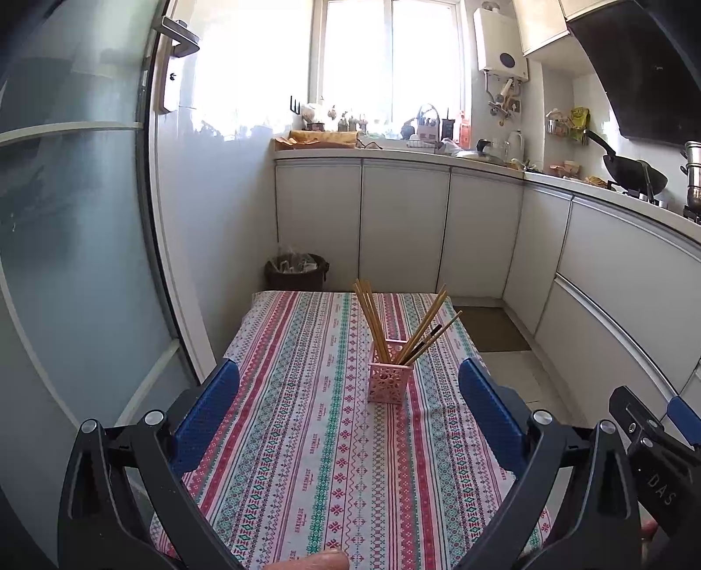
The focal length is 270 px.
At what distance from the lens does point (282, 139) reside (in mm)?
1101

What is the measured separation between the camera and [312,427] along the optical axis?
42.3cm

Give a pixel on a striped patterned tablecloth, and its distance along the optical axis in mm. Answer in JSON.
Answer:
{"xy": [324, 439], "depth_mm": 401}

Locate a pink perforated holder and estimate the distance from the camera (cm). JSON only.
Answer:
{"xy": [389, 373], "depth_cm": 44.5}

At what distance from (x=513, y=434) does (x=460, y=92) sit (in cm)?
204.6

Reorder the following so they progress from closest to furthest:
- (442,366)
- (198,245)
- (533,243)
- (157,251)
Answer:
(157,251) < (442,366) < (198,245) < (533,243)

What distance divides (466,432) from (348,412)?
221mm

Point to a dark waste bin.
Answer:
[296, 272]

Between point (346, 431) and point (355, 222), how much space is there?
0.981m

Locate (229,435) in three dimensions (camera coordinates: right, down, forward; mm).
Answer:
(-208, 256, 382)

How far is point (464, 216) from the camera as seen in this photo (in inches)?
46.32

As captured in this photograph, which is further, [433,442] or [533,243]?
[533,243]

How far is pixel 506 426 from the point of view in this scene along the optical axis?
66 millimetres

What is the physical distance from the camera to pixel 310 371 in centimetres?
55.0

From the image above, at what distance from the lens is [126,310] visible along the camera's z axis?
287 mm

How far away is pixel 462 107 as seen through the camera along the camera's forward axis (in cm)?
142.7

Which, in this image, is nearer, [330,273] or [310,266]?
[310,266]

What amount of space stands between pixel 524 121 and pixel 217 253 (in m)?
1.954

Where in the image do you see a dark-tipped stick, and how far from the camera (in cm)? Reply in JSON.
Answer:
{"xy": [427, 338], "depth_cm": 43.1}

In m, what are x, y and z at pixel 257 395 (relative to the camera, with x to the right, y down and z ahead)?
(-0.182, 0.212, 0.476)

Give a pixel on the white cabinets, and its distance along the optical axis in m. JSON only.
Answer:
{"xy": [403, 224], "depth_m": 1.218}

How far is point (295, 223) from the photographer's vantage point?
1.253 metres
